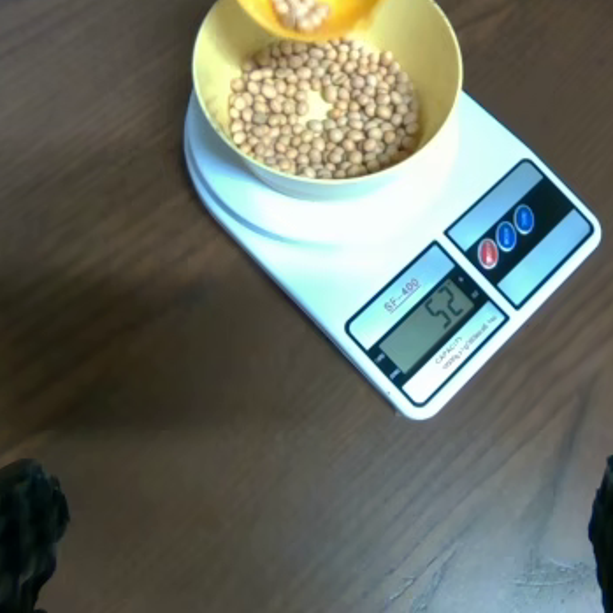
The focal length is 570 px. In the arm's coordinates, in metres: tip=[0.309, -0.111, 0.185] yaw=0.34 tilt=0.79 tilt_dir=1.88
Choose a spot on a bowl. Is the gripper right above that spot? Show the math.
Bowl: at (408, 32)
Spot straight below the gripper: (317, 497)
Offset right in the image ≈ 0.040 m
Offset up in the image ≈ 0.216 m
Image right, in the arm's axes = (cos(yaw), sin(yaw)) = (cos(0.34), sin(0.34)) = (0.943, 0.333)
Image up, in the arm's axes = (-sin(yaw), cos(yaw)) = (-0.333, 0.943)
Move = offset right * image right + offset up * image up = 0.040 * (0.943, 0.333) + 0.216 * (-0.333, 0.943) = (-0.034, 0.217) m
Target = tip + move = (0.309, -0.111) + (-0.034, 0.217) = (0.275, 0.106) m
Distance to move = sqrt((-0.034)^2 + 0.217^2) = 0.220 m
Lined up (within 0.02 m)? 0.220 >= 0.02, so no
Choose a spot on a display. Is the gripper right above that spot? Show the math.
Display: at (447, 306)
Spot straight below the gripper: (317, 497)
Offset right in the image ≈ 0.063 m
Offset up in the image ≈ 0.091 m
Image right, in the arm's axes = (cos(yaw), sin(yaw)) = (cos(0.34), sin(0.34)) = (0.943, 0.333)
Image up, in the arm's axes = (-sin(yaw), cos(yaw)) = (-0.333, 0.943)
Move = offset right * image right + offset up * image up = 0.063 * (0.943, 0.333) + 0.091 * (-0.333, 0.943) = (0.029, 0.107) m
Target = tip + move = (0.309, -0.111) + (0.029, 0.107) = (0.338, -0.004) m
Distance to move = sqrt(0.029^2 + 0.107^2) = 0.111 m
Lined up (within 0.02 m)? 0.111 >= 0.02, so no
